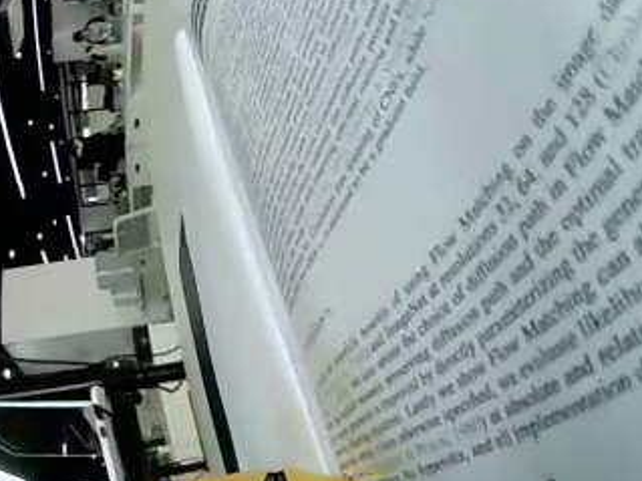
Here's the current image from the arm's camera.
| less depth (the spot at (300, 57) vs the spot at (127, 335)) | The spot at (300, 57) |
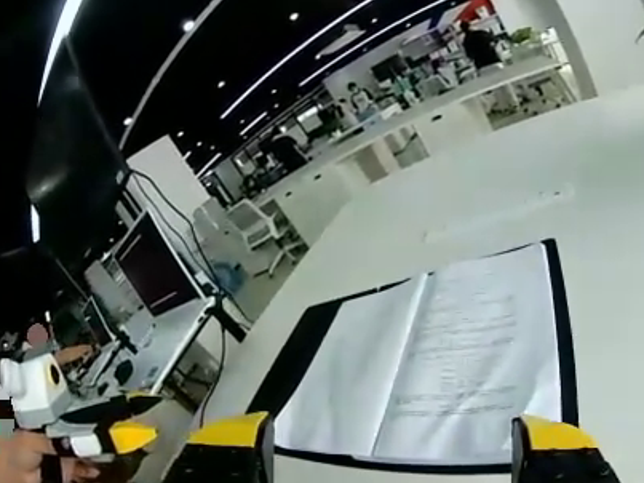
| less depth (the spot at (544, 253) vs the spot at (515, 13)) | The spot at (544, 253) |
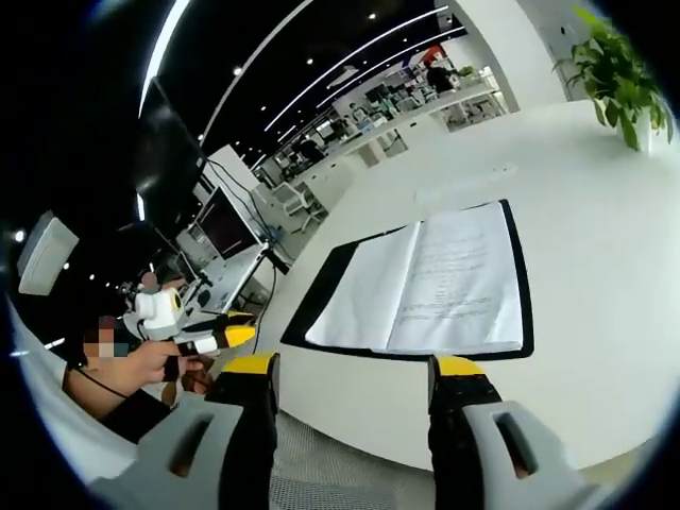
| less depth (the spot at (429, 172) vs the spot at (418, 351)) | The spot at (418, 351) |
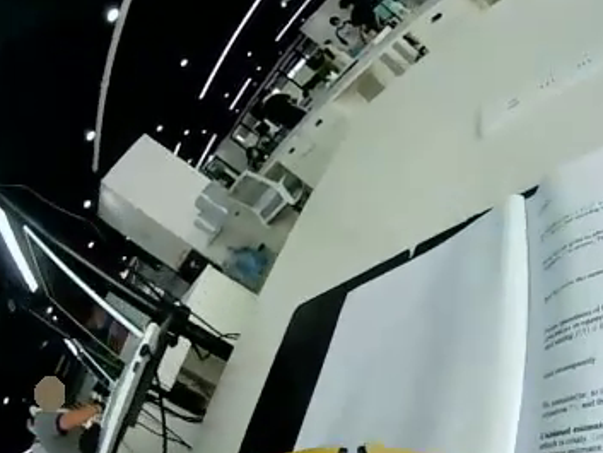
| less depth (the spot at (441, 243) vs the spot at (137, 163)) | The spot at (441, 243) |
